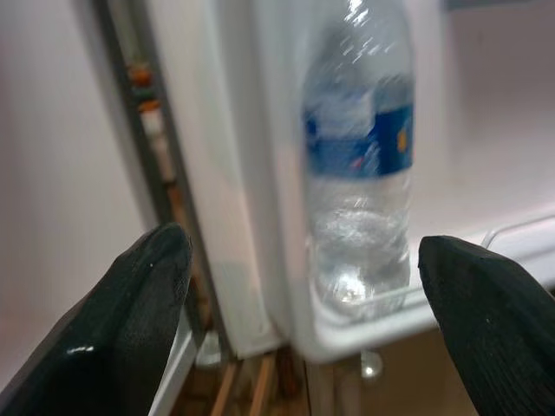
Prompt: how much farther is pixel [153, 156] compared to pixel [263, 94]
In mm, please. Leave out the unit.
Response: 37

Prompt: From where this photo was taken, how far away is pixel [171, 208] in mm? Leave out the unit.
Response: 233

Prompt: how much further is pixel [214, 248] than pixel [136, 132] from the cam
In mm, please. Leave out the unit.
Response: 33

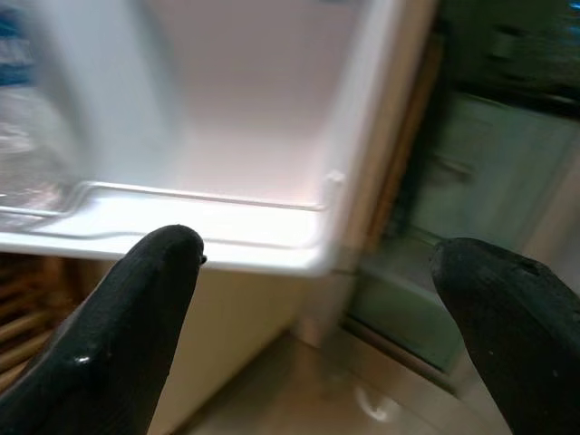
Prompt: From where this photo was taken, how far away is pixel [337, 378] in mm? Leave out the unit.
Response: 956

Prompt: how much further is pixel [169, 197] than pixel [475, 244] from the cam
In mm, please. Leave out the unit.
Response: 213

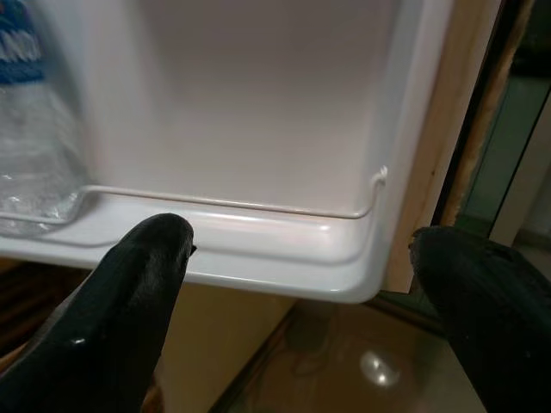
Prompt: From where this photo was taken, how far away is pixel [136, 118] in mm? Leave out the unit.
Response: 266

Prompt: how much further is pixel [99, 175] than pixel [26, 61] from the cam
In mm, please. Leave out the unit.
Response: 56

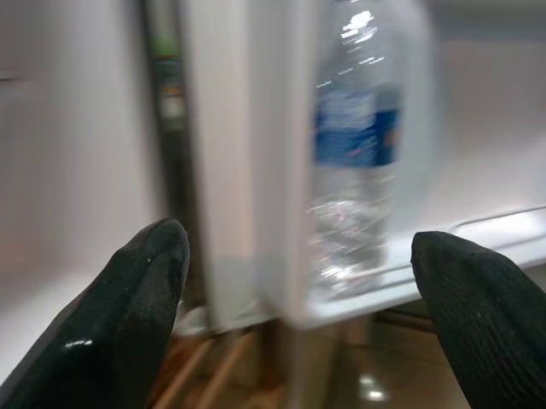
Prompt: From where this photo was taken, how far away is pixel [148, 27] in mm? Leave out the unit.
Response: 208

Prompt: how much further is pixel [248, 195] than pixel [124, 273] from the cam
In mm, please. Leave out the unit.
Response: 165

